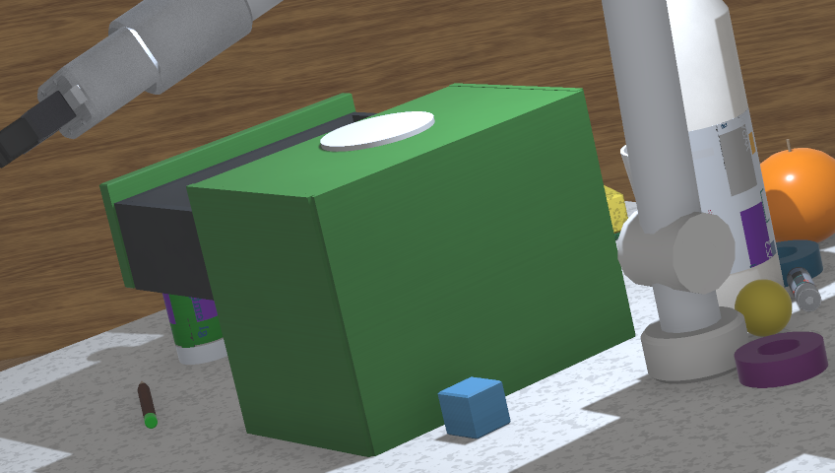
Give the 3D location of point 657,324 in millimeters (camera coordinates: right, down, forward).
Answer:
(176, 65, 2347)

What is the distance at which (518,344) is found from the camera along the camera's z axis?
7.818 feet

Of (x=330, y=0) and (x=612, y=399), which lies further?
(x=330, y=0)

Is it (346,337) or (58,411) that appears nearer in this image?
(346,337)

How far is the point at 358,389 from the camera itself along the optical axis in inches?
90.42

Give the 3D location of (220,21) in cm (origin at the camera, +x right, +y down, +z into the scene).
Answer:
(-12.6, -13.7, 203.6)

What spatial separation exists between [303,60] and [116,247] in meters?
3.417

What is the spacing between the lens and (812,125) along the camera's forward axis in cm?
578.4

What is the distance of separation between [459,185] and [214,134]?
367.7 centimetres

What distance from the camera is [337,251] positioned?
2276 millimetres

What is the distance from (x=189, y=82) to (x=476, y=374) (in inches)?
144.14

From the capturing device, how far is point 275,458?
235.7cm

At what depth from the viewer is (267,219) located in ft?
7.588

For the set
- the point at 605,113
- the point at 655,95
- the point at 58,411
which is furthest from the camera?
the point at 605,113

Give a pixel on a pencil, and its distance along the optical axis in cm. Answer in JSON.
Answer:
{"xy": [147, 405], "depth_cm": 253.4}

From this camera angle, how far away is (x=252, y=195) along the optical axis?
2318 millimetres

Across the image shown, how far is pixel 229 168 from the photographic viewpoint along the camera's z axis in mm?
2558

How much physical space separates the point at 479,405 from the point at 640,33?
0.291 meters
